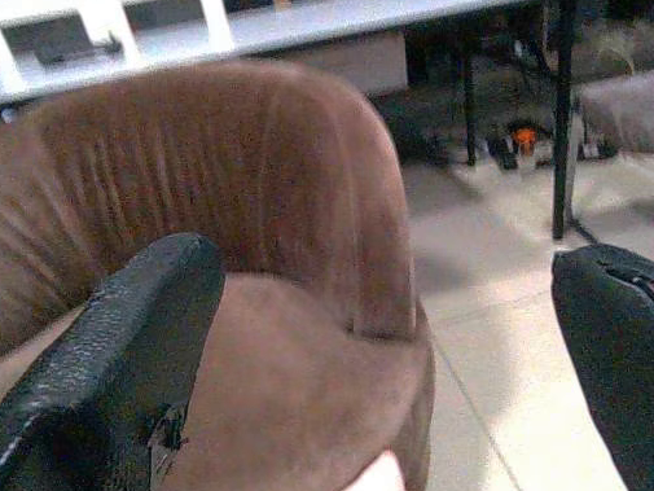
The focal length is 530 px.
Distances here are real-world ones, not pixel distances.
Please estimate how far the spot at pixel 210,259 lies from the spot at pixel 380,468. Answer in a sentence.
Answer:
The actual distance between the spot at pixel 210,259 and the spot at pixel 380,468 is close to 57.4 cm.
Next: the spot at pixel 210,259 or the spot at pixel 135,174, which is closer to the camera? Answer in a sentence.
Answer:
From the camera's viewpoint, the closer of the spot at pixel 210,259 and the spot at pixel 135,174 is the spot at pixel 210,259.
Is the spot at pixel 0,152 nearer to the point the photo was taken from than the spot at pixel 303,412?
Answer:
No
